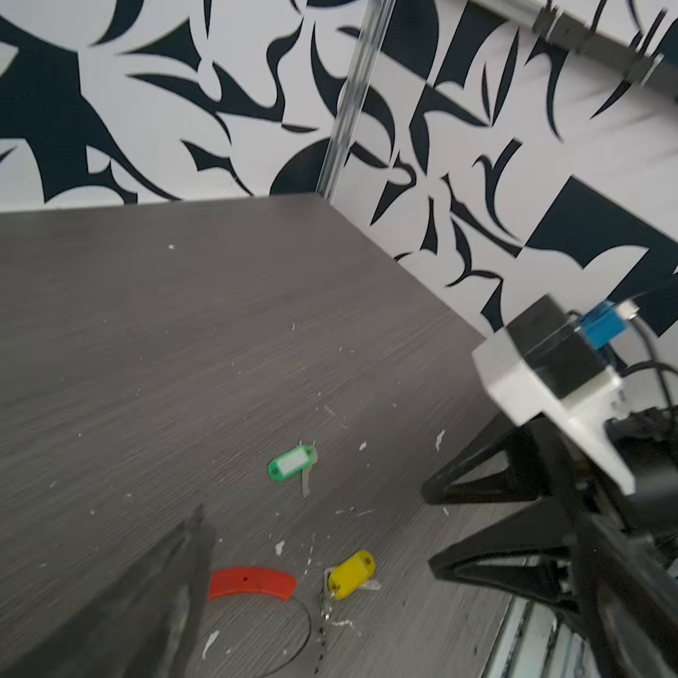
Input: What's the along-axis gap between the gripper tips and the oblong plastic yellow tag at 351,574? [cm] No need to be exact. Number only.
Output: 15
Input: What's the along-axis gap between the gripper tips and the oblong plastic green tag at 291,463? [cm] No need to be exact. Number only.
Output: 23
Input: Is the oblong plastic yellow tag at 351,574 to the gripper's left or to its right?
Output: left
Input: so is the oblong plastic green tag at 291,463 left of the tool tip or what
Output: yes
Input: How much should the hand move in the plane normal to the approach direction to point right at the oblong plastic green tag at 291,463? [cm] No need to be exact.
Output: left 10, down 21
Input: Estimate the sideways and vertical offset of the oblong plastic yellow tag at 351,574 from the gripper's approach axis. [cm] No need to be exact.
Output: left 3, down 25
